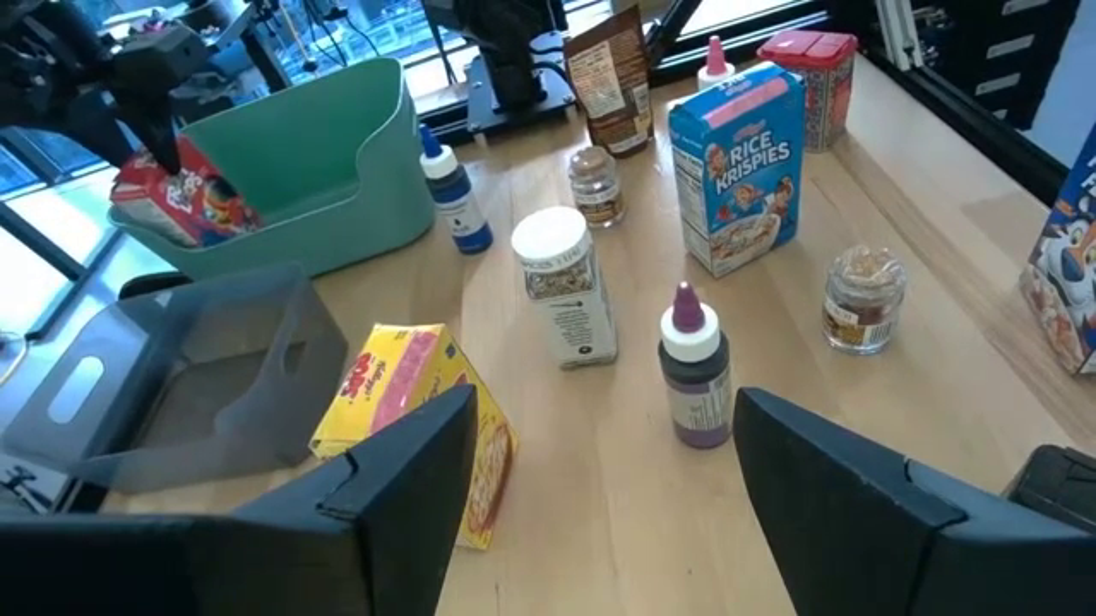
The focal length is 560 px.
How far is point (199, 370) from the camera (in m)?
0.498
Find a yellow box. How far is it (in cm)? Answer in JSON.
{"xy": [413, 365], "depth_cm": 25.8}
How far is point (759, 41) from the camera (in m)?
0.604
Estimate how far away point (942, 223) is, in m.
0.390
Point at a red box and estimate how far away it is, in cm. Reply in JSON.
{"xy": [816, 53], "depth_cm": 42.6}
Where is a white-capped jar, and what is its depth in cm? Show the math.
Location: (550, 238)
Edge pixels: (531, 300), (601, 277)
Apparent size = √((601 − 531)² + (300 − 277)²) = 74 px
True size ≈ 4.4 cm
Distance from the camera = focal length × true size / apparent size = 560 × 4.4 / 74 = 33.3 cm
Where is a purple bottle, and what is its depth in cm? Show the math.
Location: (694, 348)
Edge pixels: (662, 366), (729, 364)
Apparent size = √((729 − 662)² + (366 − 364)²) = 67 px
True size ≈ 3.3 cm
Distance from the camera = focal length × true size / apparent size = 560 × 3.3 / 67 = 27.6 cm
